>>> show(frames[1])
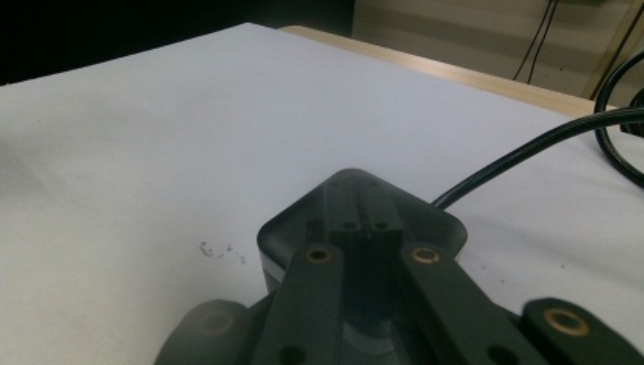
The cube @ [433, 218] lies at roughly 101 mm from the camera.
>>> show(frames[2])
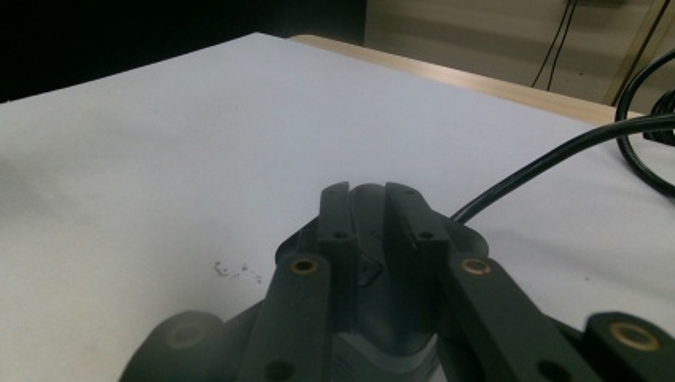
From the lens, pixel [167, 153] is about 283 mm away.
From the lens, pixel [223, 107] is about 348 mm away.
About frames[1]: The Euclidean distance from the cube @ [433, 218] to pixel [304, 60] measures 359 mm.
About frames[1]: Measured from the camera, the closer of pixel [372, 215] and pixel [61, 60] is pixel [372, 215].
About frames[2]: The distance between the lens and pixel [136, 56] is 686 mm.
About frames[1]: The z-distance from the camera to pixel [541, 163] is 243 mm.
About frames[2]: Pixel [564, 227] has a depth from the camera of 207 mm.
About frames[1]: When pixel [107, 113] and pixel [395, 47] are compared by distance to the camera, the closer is pixel [107, 113].
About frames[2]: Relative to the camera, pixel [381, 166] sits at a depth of 261 mm.
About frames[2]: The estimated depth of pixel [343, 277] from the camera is 79 mm.
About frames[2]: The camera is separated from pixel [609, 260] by 187 mm.
